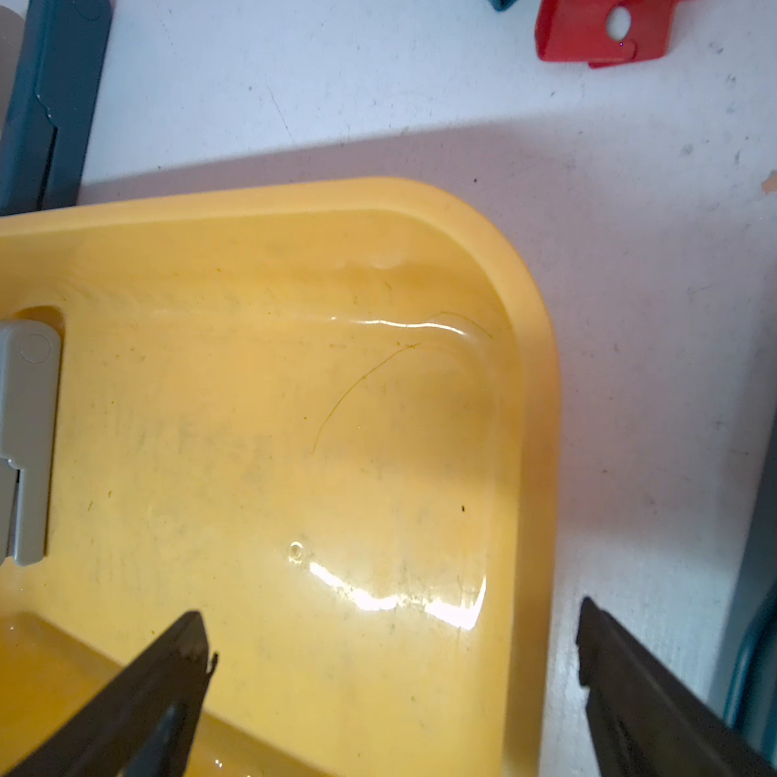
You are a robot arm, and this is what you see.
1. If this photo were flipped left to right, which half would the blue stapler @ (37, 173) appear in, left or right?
right
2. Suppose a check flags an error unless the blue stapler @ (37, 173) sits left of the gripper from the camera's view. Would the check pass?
yes
